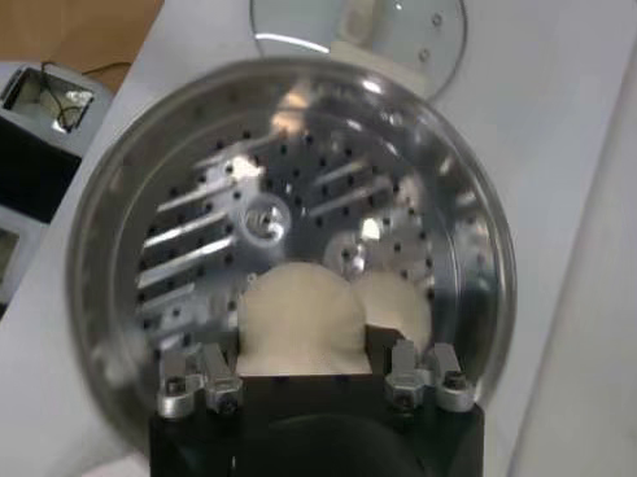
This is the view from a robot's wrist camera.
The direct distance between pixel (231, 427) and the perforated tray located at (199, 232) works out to 23 cm.
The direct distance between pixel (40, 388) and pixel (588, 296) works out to 65 cm.
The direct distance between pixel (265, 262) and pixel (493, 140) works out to 37 cm.
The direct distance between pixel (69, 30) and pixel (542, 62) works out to 134 cm.
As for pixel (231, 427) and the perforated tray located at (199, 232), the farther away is the perforated tray located at (199, 232).
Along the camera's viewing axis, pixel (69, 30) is 128 cm out.
